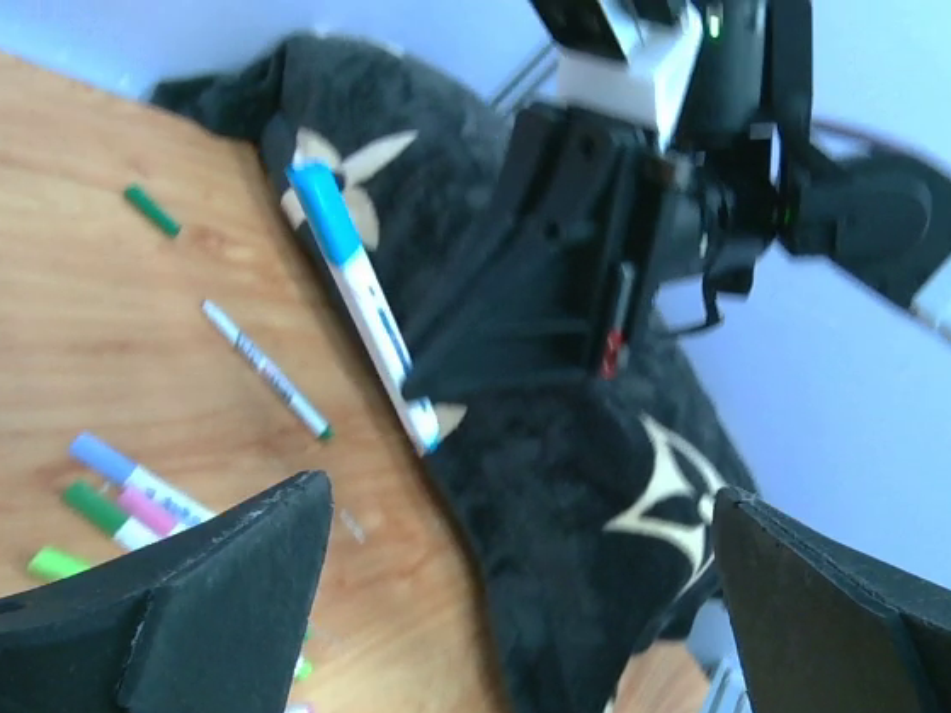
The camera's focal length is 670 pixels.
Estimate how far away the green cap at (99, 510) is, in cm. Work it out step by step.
True size: about 3.0 cm
Endpoints: (70, 487), (120, 527)
Size in the image = sqrt((120 - 70)^2 + (527 - 487)^2) = 64 px
Depth = focal length * true size / size in the image = 670 * 3.0 / 64 = 31.4 cm
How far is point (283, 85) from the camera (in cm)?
61.8
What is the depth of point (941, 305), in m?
0.301
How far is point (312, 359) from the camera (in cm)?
53.0
